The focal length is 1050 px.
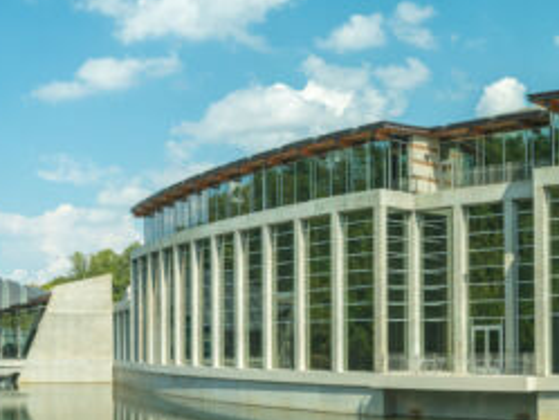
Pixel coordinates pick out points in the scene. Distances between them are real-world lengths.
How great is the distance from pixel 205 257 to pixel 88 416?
1906 centimetres

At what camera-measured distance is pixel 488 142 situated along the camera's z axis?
57.0 m

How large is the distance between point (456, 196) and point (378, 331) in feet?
25.5

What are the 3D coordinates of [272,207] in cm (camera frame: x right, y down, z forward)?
(-52, -9, 6302)

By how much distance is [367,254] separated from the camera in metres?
56.5

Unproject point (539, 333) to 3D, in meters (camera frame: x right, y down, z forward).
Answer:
(11.69, 5.79, 51.20)

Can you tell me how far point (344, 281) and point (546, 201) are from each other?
10794 mm

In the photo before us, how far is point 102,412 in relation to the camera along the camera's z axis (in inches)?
2256

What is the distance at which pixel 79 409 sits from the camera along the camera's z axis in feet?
193

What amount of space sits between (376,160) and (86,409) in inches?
834

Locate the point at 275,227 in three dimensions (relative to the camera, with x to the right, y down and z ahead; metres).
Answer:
(-0.38, 1.09, 62.39)

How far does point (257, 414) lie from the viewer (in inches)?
2140

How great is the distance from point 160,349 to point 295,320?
19.2 m

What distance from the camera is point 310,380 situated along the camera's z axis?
183ft

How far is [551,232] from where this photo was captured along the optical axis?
5188 cm

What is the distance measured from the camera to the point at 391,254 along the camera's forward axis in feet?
186

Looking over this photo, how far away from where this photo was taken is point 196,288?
6825cm

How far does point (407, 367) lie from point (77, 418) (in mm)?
16691
